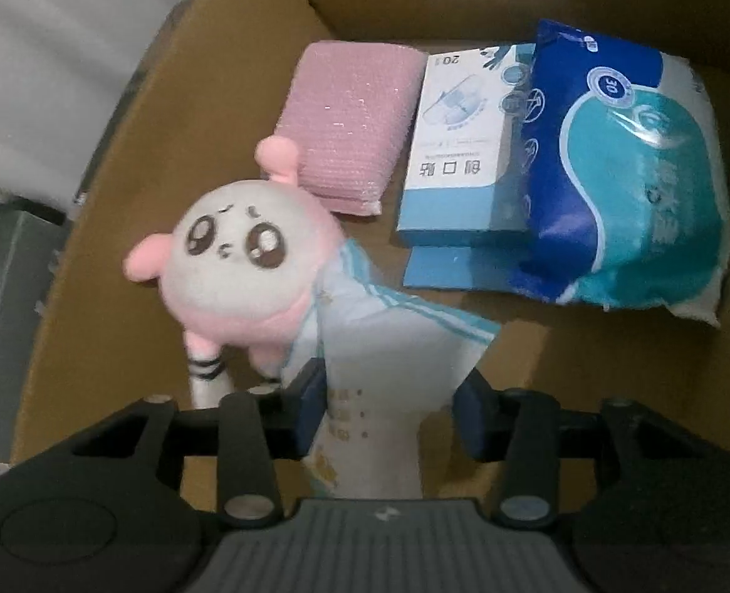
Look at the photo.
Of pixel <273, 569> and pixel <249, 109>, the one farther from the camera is pixel <249, 109>.
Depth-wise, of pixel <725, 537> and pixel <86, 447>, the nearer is pixel <725, 537>.
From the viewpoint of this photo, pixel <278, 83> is 0.271 metres away.
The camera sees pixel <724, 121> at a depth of 0.162 metres.
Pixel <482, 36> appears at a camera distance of 0.239 metres.
